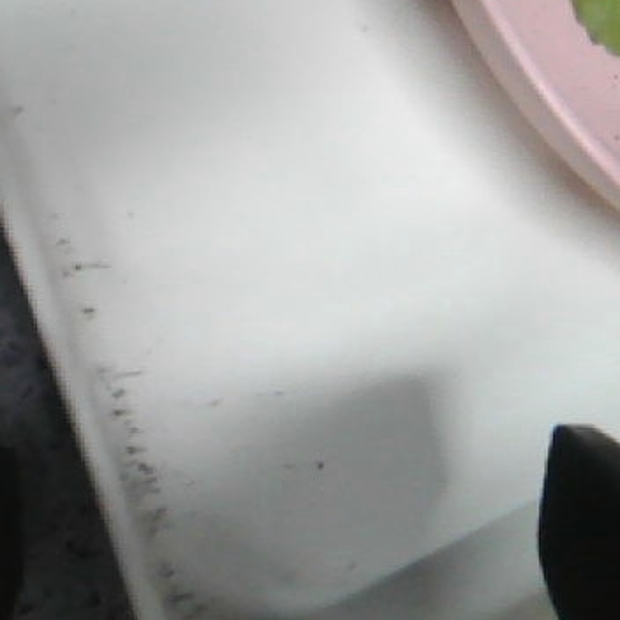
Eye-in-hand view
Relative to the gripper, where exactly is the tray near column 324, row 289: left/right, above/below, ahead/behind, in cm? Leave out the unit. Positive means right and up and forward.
(0.8, 1.8, 2.9)
